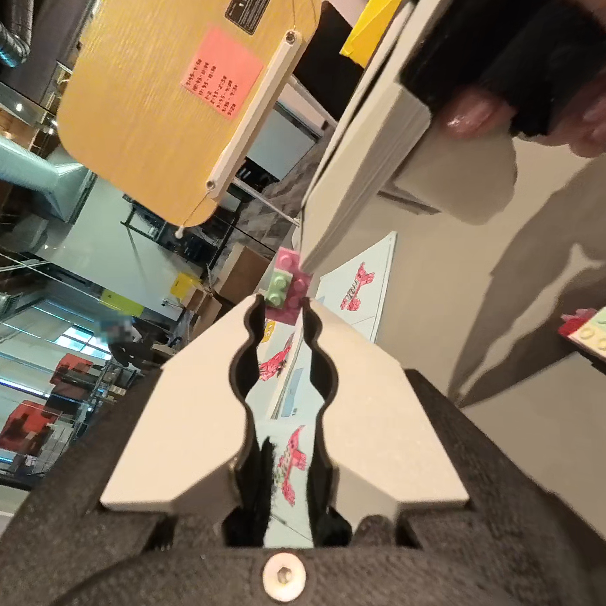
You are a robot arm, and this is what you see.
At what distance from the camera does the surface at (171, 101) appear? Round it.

47 centimetres, roughly.

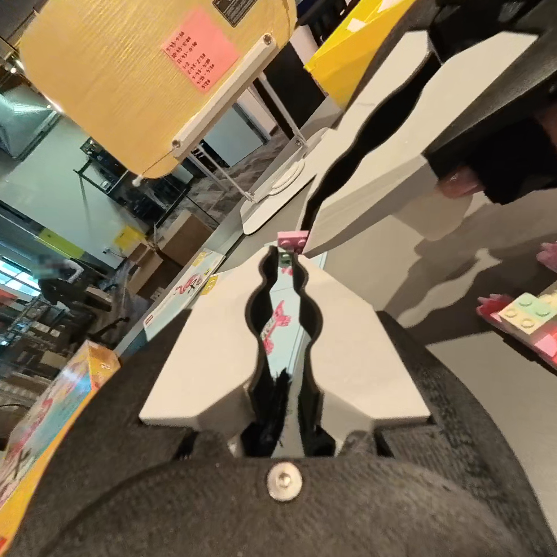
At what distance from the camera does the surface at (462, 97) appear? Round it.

9 centimetres, roughly.

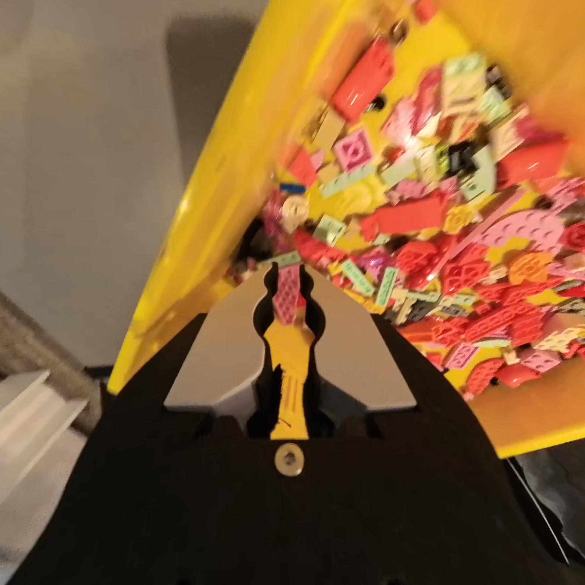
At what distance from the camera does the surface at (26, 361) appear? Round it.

163 centimetres, roughly.

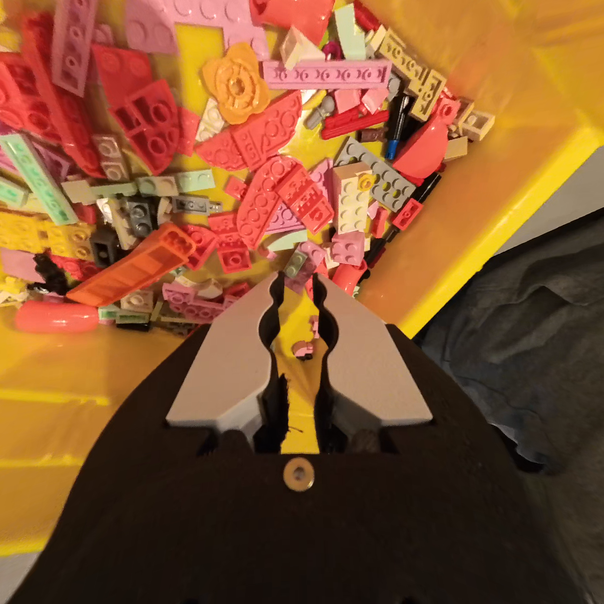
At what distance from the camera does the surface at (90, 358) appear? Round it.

13 centimetres, roughly.

